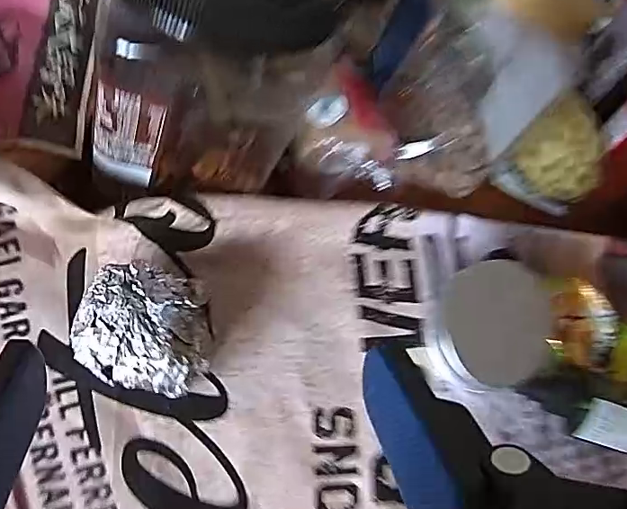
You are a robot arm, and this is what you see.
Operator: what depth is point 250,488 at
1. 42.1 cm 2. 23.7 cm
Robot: 2.
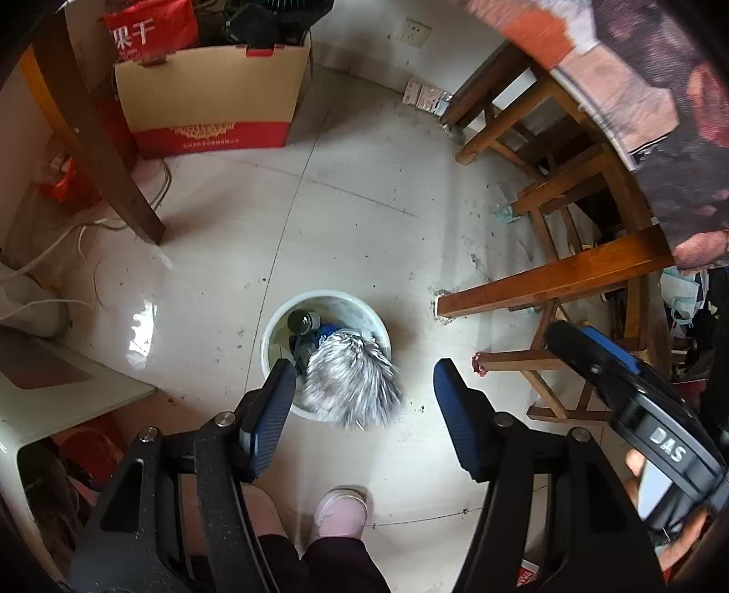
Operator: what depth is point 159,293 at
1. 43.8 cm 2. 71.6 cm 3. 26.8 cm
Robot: 1.
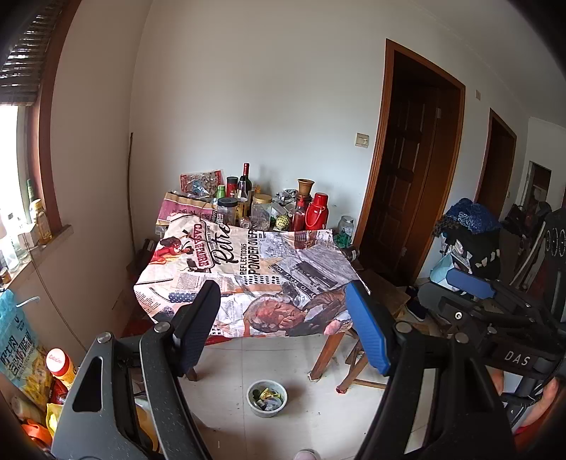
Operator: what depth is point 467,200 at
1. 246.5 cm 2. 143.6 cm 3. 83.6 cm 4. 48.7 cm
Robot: 2.
